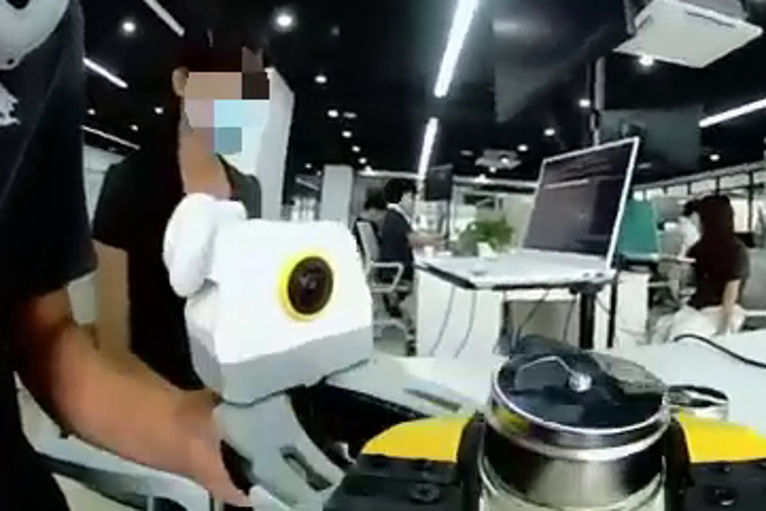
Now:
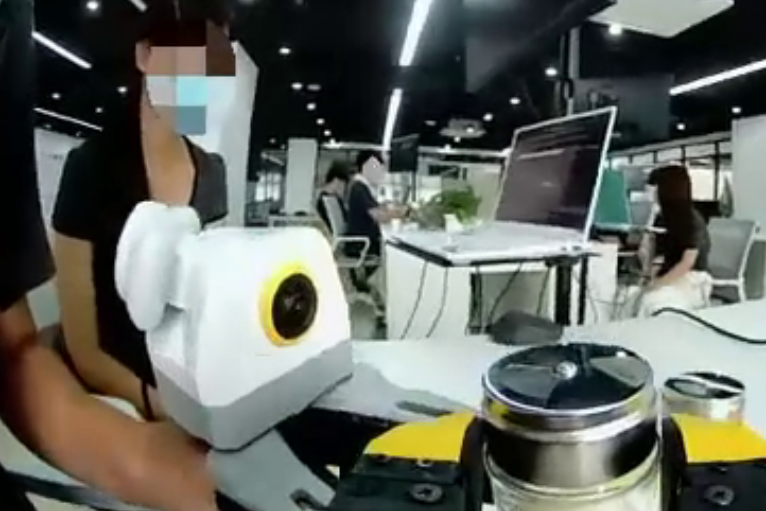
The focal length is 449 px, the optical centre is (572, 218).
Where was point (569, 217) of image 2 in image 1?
[594, 245]
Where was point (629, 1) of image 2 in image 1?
[657, 32]
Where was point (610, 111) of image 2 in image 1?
[633, 141]
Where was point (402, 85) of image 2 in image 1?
[437, 116]
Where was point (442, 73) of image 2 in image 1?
[475, 104]
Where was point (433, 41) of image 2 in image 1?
[467, 73]
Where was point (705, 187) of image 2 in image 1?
[742, 218]
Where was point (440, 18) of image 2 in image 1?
[472, 50]
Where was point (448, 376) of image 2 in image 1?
[466, 391]
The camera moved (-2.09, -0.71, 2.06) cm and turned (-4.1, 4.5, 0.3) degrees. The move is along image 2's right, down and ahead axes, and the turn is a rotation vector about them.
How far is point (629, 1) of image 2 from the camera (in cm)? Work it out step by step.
Same point in image 1: (657, 32)
Lens distortion: too large to triangulate
Depth by eye ≈ 307.0 cm
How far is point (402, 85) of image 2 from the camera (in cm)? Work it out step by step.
Same point in image 1: (437, 116)
Lens distortion: too large to triangulate
Depth by eye ≈ 536.8 cm
